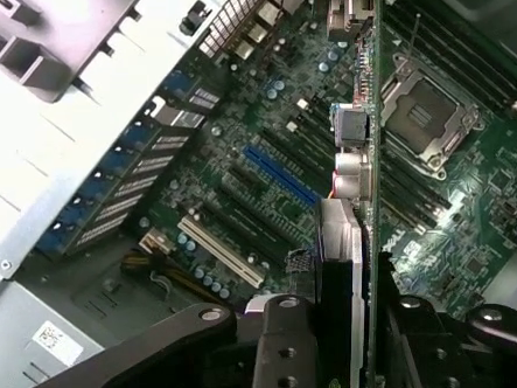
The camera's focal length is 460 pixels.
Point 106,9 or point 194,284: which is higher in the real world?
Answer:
point 194,284
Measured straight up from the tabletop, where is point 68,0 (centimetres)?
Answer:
roughly 0.0 cm
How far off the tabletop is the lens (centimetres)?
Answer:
roughly 41.4 cm
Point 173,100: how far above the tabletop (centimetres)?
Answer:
roughly 12.5 cm
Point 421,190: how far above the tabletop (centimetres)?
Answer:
roughly 1.9 cm
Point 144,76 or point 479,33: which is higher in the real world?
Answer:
point 144,76
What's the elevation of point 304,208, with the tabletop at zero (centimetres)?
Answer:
roughly 1.7 cm
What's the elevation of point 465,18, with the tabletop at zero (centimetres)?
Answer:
roughly 1.7 cm
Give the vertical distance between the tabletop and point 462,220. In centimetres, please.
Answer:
roughly 1.5 cm
